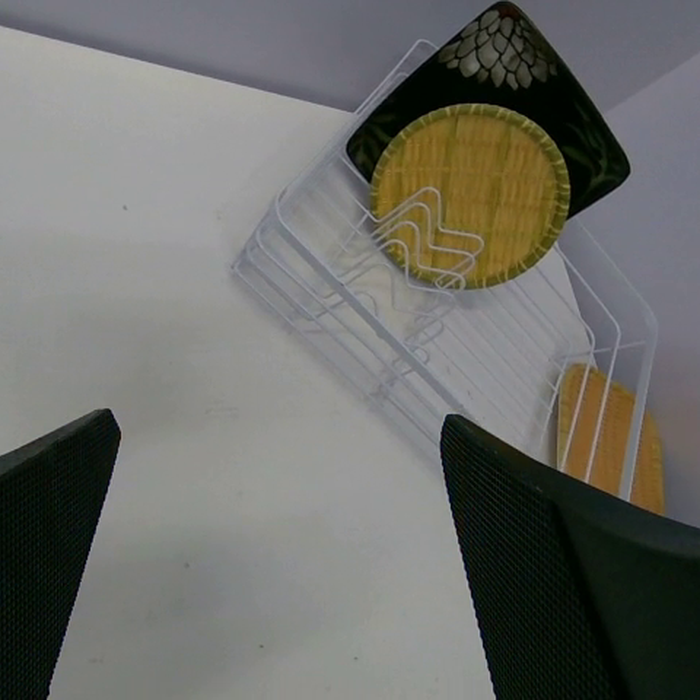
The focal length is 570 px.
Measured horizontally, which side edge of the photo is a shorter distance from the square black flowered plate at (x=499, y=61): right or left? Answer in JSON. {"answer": "right"}
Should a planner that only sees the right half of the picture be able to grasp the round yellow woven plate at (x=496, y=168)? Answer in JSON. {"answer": "yes"}
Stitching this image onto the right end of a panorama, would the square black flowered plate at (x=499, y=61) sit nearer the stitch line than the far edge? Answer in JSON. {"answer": "no"}
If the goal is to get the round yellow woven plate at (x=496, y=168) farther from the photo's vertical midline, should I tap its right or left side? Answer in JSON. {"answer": "left"}
